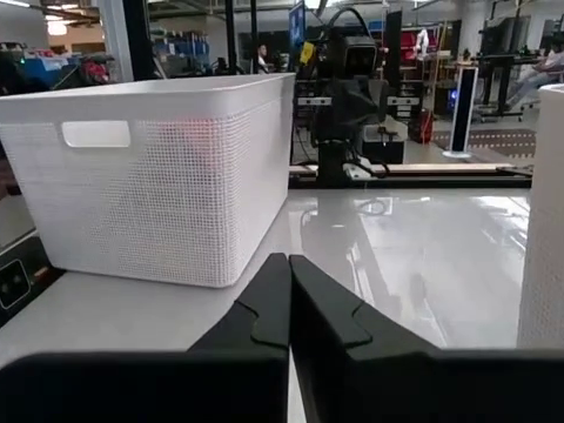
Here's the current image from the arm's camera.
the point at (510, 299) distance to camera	38 cm.
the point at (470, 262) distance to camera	45 cm.
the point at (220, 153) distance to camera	37 cm.
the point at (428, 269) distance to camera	43 cm.
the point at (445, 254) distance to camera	46 cm.
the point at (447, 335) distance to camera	34 cm.
